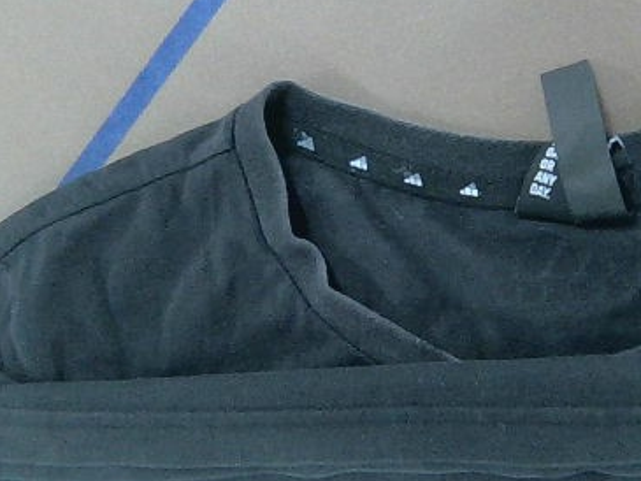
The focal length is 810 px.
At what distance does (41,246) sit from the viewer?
12.96 inches

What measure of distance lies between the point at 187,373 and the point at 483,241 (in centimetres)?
12.4

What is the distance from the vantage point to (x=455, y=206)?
0.280 metres

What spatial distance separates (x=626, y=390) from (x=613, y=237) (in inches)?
1.97

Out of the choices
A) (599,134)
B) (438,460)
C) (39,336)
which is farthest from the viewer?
(39,336)

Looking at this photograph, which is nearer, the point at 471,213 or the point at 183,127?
the point at 471,213

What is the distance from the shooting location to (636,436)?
0.832ft

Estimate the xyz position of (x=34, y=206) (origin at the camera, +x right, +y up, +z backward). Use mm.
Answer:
(-113, 13, -329)

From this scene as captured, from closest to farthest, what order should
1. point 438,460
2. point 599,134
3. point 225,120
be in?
point 599,134
point 438,460
point 225,120

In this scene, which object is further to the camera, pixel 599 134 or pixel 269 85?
pixel 269 85

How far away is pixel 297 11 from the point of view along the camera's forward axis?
293 mm

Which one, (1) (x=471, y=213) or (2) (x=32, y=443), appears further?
(2) (x=32, y=443)

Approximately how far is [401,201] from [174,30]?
0.349ft

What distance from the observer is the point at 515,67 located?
10.70 inches

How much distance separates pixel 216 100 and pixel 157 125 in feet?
0.084

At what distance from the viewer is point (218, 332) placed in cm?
30.8

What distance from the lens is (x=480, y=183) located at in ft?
0.903

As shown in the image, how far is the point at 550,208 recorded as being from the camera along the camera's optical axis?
26.3cm

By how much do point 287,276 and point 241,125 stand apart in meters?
0.056

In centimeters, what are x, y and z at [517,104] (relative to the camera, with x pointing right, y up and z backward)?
(6.6, 4.6, -27.3)

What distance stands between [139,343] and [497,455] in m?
0.142

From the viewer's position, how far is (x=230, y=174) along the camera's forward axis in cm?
29.9

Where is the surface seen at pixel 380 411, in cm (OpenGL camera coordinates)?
(2.1, -6.0, -28.1)
